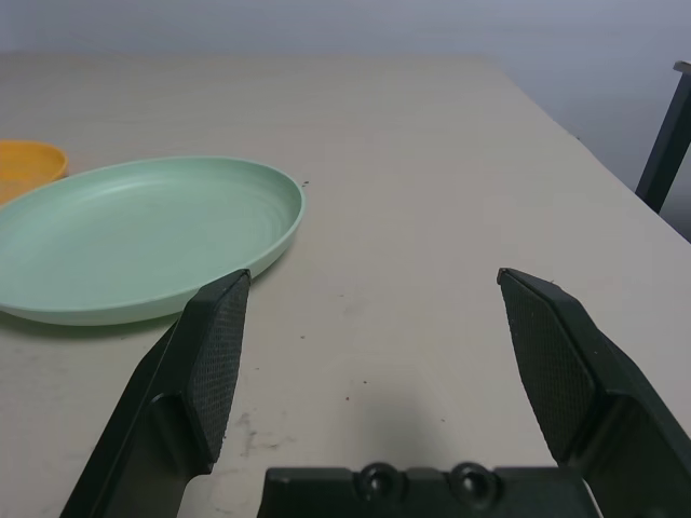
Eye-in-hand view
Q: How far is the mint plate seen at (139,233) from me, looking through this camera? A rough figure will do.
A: 30 cm, roughly.
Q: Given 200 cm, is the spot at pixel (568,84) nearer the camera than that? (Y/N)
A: Y
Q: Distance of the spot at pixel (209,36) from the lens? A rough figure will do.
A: Depth: 75 cm.
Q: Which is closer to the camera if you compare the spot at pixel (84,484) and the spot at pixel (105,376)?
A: the spot at pixel (84,484)
